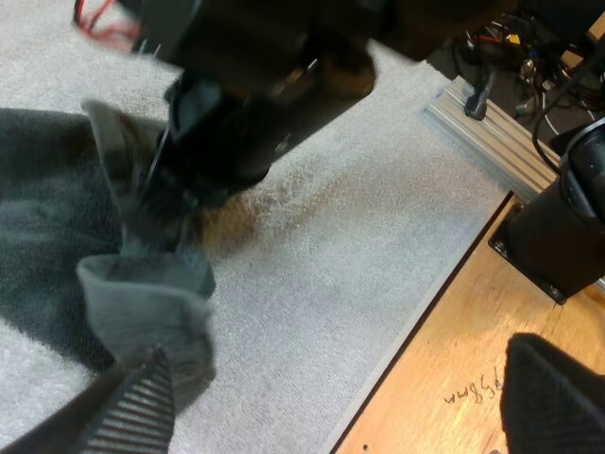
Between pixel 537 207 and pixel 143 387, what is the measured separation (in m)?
0.481

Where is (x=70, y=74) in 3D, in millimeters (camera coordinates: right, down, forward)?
(-200, -134, 475)

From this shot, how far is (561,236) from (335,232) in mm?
189

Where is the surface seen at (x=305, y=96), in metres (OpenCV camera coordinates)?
(-0.004, -0.062, 0.252)

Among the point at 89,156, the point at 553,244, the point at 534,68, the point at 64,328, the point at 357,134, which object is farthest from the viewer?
the point at 534,68

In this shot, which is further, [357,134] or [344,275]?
[357,134]

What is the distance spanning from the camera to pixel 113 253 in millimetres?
396

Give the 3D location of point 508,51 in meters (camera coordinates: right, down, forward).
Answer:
(0.388, -0.373, 1.164)

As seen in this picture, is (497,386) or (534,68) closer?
(497,386)

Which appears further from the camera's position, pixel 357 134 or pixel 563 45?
pixel 563 45

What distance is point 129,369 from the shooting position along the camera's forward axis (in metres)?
0.088

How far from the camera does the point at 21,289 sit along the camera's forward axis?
1.204 feet

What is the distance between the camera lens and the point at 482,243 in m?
0.539

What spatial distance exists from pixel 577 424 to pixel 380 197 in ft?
1.480

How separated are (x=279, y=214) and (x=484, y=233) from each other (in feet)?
0.670

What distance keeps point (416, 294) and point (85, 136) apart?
0.935ft

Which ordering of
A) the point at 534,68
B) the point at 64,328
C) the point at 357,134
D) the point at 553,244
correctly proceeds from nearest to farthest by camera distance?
1. the point at 64,328
2. the point at 553,244
3. the point at 357,134
4. the point at 534,68

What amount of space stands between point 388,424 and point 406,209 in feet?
0.650

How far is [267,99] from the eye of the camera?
0.259 metres

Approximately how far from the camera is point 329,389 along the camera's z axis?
0.411m

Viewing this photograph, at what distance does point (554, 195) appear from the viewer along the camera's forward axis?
490 millimetres

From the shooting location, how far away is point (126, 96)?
48.3 cm

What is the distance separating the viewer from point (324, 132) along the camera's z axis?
0.540 metres
